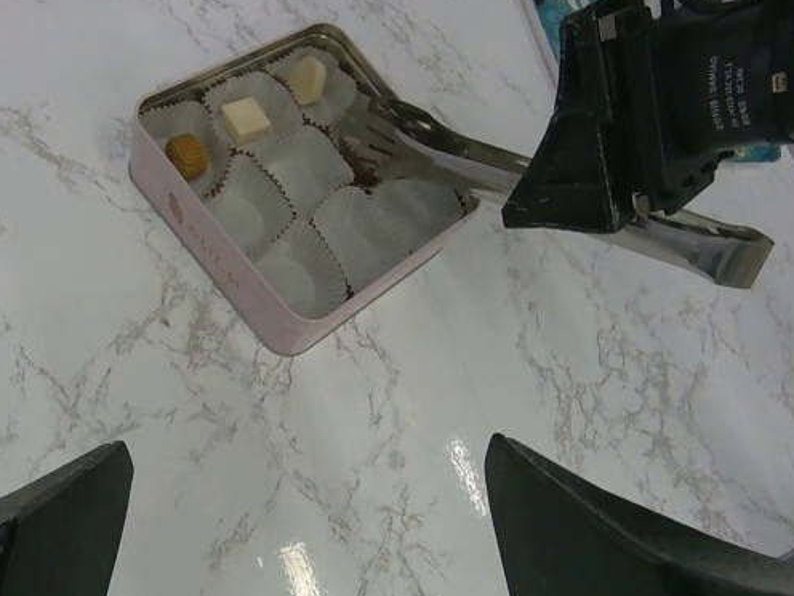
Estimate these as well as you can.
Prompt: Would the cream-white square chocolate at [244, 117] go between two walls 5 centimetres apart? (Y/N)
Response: Y

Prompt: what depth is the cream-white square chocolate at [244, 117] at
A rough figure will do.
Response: 44 centimetres

